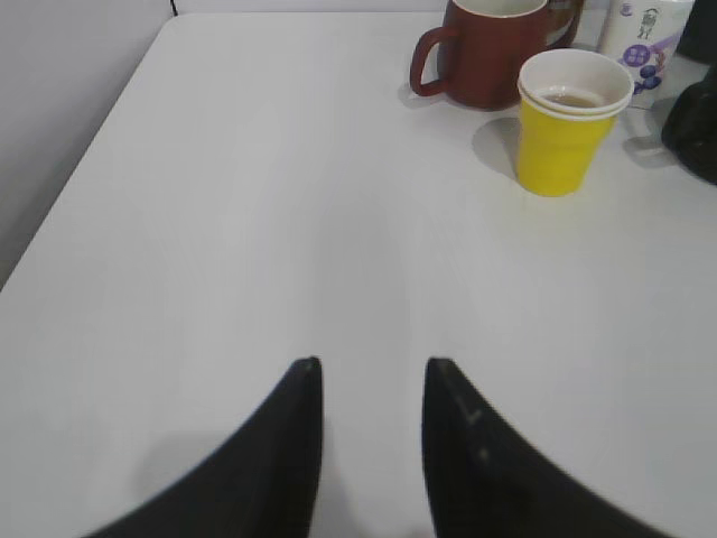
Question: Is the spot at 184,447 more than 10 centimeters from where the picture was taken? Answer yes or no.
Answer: yes

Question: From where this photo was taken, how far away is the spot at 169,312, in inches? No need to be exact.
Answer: 14

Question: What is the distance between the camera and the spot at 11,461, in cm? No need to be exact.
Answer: 29

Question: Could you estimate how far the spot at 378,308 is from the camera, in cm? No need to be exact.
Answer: 34

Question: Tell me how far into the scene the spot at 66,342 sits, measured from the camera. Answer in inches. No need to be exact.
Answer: 13

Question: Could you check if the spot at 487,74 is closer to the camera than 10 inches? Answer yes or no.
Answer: no

